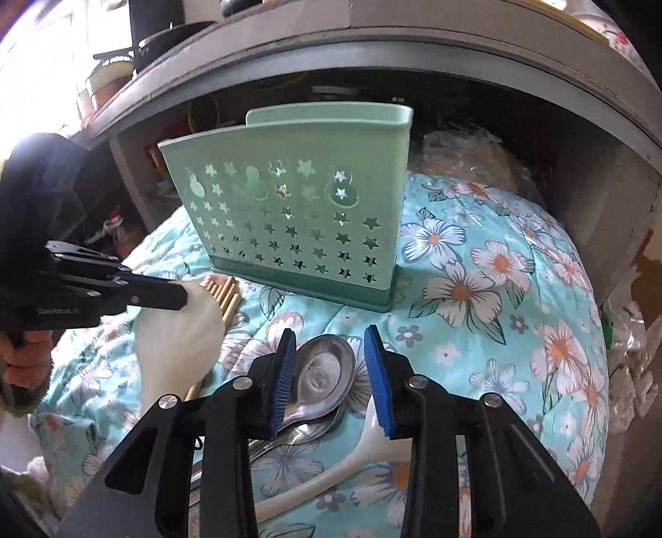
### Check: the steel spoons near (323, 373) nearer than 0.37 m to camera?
Yes.

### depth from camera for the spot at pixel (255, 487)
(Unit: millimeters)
109 mm from the camera.

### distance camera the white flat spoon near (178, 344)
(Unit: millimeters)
147 mm.

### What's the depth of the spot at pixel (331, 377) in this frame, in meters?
0.151 m, roughly.

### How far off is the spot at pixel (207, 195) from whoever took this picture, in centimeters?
I'd say 17.6 cm.

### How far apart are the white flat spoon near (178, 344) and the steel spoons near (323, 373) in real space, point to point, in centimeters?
Close to 10.0 cm.

